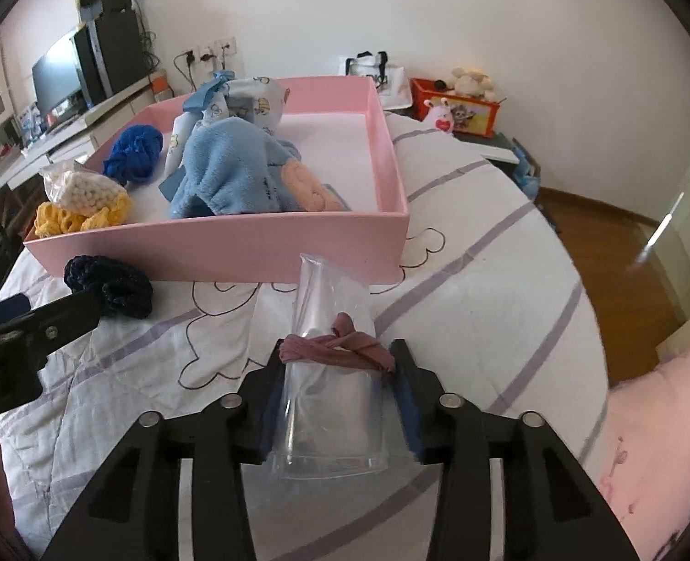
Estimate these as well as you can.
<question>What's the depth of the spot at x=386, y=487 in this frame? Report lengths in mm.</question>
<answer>About 88 millimeters.</answer>
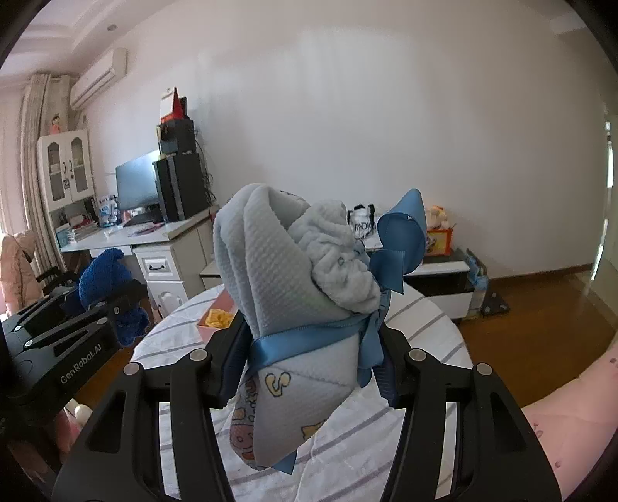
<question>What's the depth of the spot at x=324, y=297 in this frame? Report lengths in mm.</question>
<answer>About 77 millimeters.</answer>
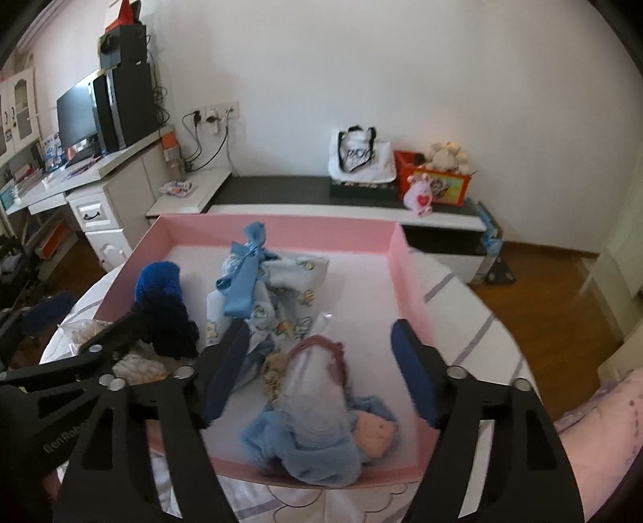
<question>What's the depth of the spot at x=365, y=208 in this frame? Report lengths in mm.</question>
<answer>About 1011 millimeters.</answer>
